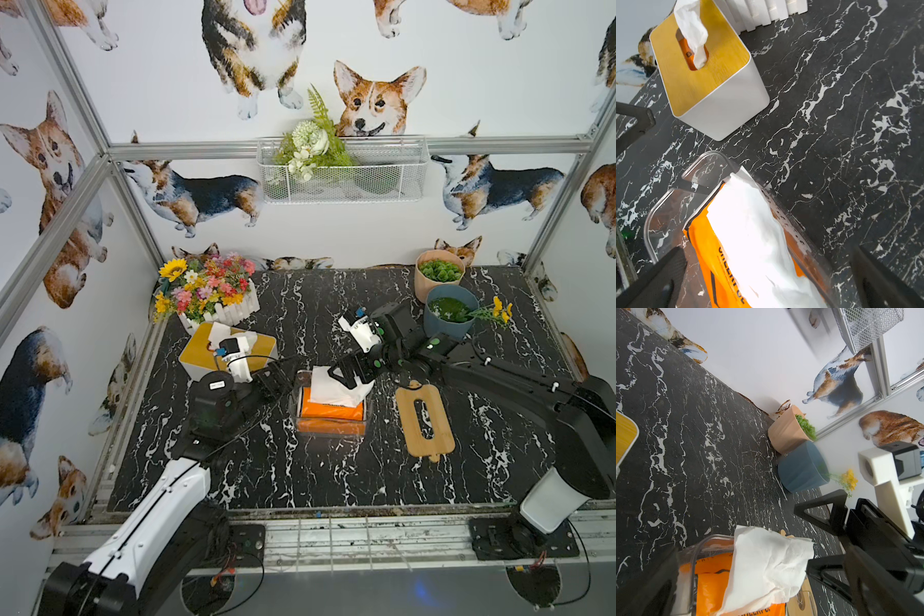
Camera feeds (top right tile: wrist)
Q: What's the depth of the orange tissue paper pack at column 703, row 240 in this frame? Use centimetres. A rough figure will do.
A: 19
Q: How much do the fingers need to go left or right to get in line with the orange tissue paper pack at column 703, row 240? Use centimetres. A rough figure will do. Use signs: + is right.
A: -7
